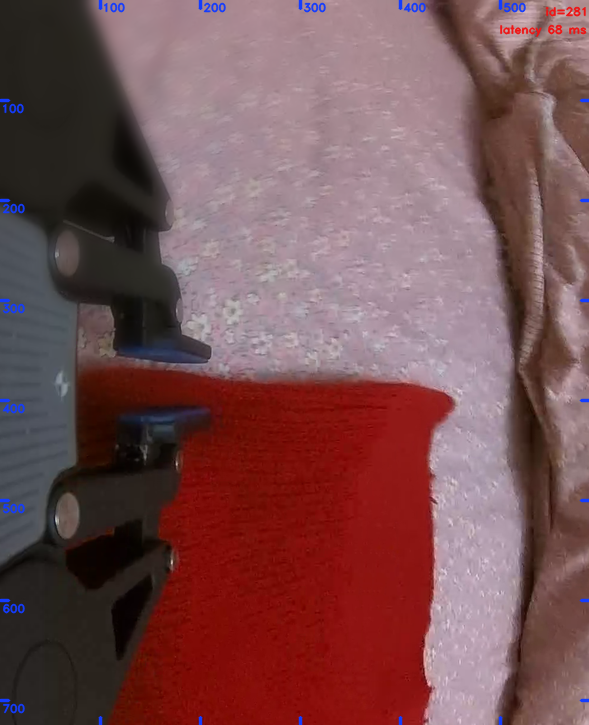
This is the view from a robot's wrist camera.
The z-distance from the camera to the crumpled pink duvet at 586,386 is 0.371 meters.
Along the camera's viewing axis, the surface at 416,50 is 0.375 meters out.
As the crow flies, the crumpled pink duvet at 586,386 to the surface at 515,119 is 0.292 meters.
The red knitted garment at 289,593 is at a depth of 0.174 meters.
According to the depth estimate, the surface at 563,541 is 0.365 meters from the camera.
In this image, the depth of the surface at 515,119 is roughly 0.387 meters.
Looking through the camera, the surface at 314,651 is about 0.178 meters away.
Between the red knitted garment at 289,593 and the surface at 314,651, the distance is 0.038 meters.
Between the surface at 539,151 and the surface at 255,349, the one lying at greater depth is the surface at 539,151.
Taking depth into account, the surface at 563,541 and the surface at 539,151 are 0.394 meters apart.
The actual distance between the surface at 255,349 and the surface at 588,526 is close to 0.370 meters.
